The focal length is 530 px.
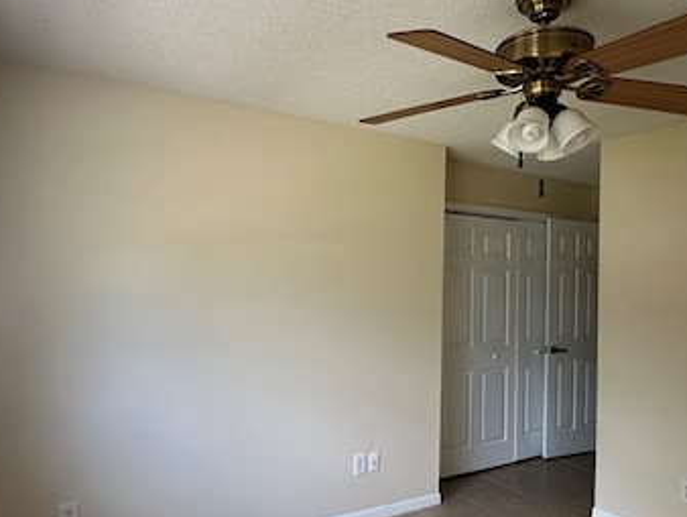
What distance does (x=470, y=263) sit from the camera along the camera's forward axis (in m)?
3.82

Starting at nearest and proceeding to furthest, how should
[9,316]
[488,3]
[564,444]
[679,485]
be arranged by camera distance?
[488,3] → [9,316] → [679,485] → [564,444]

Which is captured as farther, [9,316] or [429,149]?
[429,149]

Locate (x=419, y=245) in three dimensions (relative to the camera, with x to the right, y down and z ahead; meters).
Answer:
(0.48, -0.08, 3.28)

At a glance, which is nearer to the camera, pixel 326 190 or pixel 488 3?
pixel 488 3

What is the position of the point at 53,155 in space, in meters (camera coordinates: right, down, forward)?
(-1.24, -0.43, 2.34)

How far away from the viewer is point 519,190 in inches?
159

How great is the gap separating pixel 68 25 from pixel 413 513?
2997 millimetres

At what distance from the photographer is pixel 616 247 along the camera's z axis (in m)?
3.07

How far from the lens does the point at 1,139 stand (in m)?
2.25

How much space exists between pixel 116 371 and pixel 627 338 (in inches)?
107

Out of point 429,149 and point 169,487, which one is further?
point 429,149

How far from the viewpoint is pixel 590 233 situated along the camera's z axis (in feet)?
14.5

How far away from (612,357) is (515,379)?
1067 millimetres

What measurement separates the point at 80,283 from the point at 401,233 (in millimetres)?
1749

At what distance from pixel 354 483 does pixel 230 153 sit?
6.40 ft

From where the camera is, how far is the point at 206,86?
2.51 metres

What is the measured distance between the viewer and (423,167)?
3308 mm

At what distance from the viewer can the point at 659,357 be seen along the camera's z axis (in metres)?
2.84

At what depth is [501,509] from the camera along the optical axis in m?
3.20

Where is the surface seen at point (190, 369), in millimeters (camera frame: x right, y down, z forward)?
(-739, 543, 2593)

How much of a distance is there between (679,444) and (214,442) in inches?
95.2

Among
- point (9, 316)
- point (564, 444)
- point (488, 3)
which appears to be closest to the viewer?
point (488, 3)
